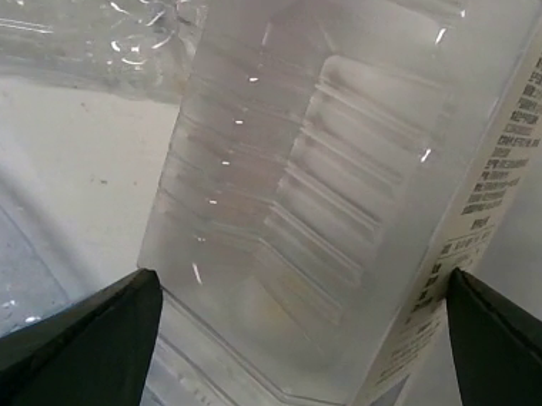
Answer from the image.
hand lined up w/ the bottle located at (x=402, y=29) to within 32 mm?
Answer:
Nope
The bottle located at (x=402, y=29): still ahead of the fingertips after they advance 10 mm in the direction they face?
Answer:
Yep
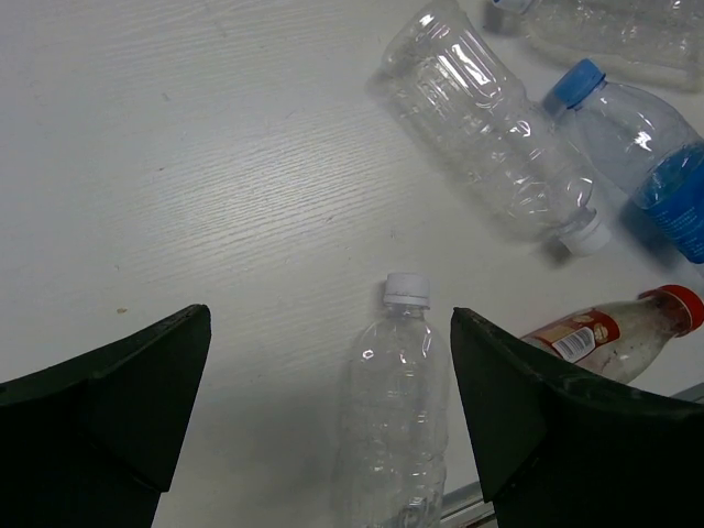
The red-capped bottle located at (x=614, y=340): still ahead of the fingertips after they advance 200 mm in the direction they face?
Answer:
Nope
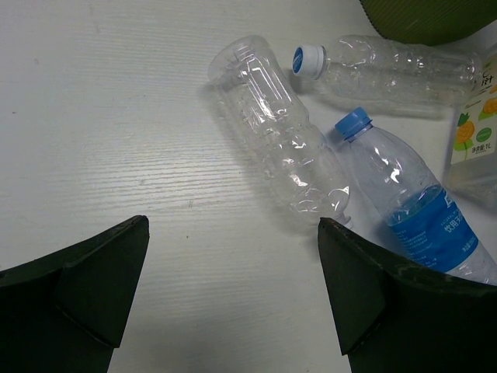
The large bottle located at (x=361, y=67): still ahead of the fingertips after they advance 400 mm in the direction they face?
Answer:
Nope
